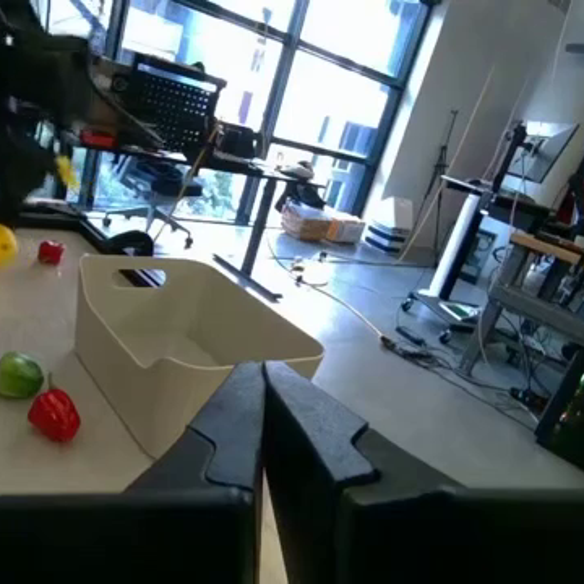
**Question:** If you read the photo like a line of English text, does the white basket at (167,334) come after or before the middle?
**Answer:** before

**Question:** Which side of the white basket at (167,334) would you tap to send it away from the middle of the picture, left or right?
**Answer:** right

